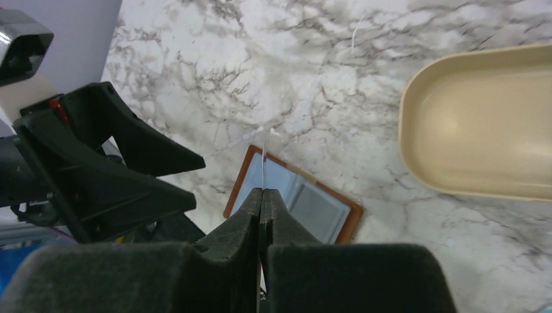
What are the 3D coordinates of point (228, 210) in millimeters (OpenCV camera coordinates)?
(-65, 69, 371)

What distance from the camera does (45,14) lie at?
1.743 ft

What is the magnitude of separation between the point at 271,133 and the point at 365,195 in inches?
5.30

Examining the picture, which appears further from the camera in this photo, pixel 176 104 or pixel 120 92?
pixel 120 92

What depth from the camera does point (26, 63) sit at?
197mm

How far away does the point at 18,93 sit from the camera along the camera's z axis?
19.6cm

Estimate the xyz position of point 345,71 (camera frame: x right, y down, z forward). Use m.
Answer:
(0.071, -0.091, 0.295)

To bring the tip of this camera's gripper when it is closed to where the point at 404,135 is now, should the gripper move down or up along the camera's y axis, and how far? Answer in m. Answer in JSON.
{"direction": "up", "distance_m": 0.036}

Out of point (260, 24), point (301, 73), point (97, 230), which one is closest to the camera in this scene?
point (97, 230)

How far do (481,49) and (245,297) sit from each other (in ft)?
0.884

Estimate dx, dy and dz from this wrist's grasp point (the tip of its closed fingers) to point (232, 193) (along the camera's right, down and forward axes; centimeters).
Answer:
(-5.3, 2.7, 21.6)

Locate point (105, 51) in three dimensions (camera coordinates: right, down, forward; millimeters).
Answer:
(-391, -240, 631)

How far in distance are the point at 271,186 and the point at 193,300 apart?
0.290 meters

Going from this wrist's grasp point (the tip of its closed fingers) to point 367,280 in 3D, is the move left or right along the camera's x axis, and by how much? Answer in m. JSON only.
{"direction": "right", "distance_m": 0.017}

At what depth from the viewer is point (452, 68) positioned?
0.710 feet

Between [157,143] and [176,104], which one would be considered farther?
[176,104]

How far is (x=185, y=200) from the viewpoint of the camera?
220mm

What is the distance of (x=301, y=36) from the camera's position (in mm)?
329

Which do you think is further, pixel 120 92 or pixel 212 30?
pixel 120 92

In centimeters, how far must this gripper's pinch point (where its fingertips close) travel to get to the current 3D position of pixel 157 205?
10.9

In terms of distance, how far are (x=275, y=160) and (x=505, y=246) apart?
224mm

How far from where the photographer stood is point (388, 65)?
0.888 feet

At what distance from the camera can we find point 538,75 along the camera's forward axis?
206 mm

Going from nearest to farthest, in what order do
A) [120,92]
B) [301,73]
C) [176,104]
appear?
[301,73]
[176,104]
[120,92]

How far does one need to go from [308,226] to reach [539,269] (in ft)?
0.601

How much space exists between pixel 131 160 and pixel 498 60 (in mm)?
320

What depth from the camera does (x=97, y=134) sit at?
0.245 m
